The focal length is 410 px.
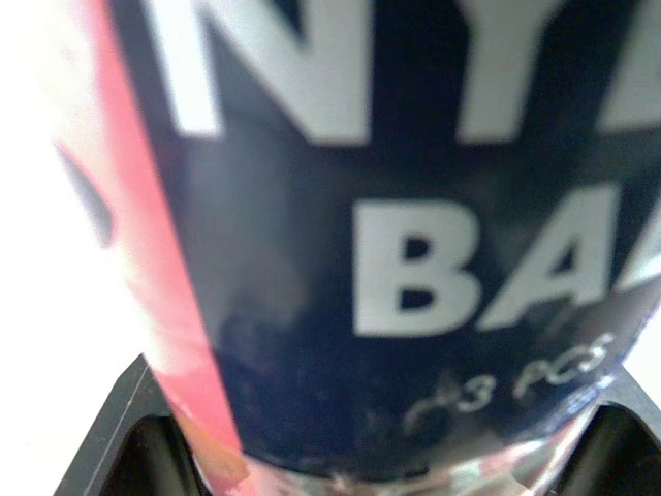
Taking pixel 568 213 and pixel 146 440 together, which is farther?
pixel 146 440

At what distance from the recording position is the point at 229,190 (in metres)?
0.038

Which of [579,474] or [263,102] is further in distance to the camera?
[579,474]

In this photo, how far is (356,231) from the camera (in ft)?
0.125

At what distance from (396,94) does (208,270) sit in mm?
26

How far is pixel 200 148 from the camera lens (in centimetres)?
3.7

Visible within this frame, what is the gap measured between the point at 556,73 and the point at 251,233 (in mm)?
30

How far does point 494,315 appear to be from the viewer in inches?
1.70

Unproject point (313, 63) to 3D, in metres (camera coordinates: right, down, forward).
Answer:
(-0.001, -0.014, 0.032)

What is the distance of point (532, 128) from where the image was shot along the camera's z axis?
3.4cm

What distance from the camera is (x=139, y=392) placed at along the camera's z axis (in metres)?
0.063

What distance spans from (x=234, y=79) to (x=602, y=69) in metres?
0.030

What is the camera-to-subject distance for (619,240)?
4.1 cm

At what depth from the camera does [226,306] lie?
0.045 m

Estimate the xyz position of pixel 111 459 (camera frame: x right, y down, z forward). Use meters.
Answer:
(-0.030, 0.029, 0.055)

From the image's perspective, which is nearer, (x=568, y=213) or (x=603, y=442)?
(x=568, y=213)

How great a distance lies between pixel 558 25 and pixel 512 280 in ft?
0.075

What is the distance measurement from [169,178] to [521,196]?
0.033 metres

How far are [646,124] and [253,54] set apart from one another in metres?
0.034

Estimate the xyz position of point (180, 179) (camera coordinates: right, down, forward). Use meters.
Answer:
(-0.015, -0.006, 0.039)

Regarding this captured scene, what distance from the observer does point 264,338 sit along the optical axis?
0.151 ft
